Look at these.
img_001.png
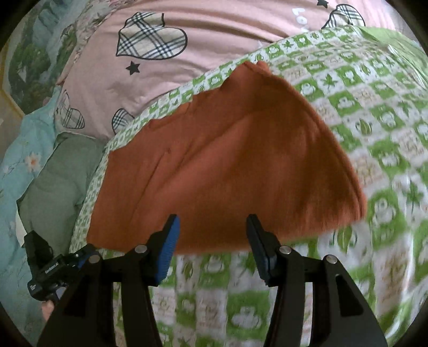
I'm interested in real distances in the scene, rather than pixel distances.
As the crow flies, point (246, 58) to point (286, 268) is 0.417 meters.
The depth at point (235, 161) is 0.193 meters.
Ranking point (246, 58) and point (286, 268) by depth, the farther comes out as point (246, 58).
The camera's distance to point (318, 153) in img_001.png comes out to 0.127 meters.
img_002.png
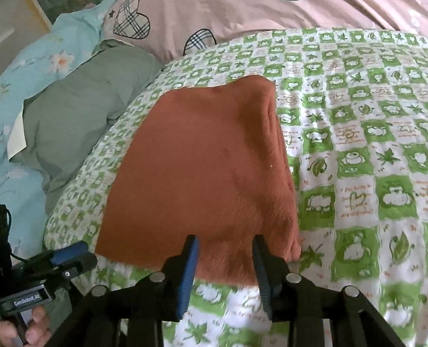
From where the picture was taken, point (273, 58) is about 0.367 meters away.
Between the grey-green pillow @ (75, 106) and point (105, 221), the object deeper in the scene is the grey-green pillow @ (75, 106).
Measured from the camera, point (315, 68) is 0.305 meters away.
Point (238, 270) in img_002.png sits 0.134 meters from the camera.
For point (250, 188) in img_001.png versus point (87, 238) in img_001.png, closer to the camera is point (250, 188) in img_001.png.
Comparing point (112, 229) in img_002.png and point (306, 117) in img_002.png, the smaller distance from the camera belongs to point (112, 229) in img_002.png.
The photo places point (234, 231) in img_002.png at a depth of 0.158 meters.
